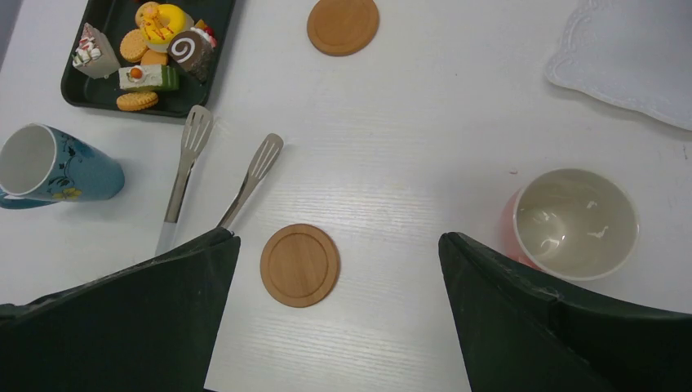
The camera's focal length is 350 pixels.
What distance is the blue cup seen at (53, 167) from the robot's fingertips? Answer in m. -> 0.371
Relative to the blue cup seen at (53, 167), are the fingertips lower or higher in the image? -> lower
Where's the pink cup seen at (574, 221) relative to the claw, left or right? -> right
